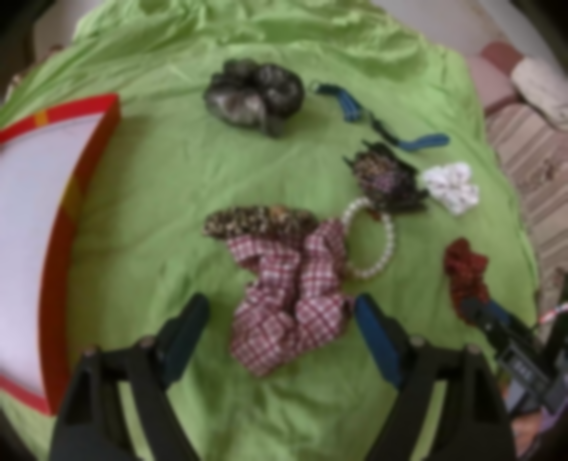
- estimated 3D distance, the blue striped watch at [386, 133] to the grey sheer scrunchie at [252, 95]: 7.5 inches
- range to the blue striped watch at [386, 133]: 9.8 inches
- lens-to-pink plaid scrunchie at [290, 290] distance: 4.1 inches
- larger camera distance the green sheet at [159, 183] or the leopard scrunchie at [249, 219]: the green sheet
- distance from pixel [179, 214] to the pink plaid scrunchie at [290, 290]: 3.4 inches
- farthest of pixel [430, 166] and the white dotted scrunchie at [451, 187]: pixel [430, 166]
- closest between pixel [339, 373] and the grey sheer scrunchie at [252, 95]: pixel [339, 373]
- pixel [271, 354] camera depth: 3.5 inches
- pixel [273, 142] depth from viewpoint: 7.1 inches
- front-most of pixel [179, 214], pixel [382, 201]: pixel [179, 214]
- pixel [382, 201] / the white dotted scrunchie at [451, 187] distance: 5.2 inches
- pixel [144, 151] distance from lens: 5.7 inches
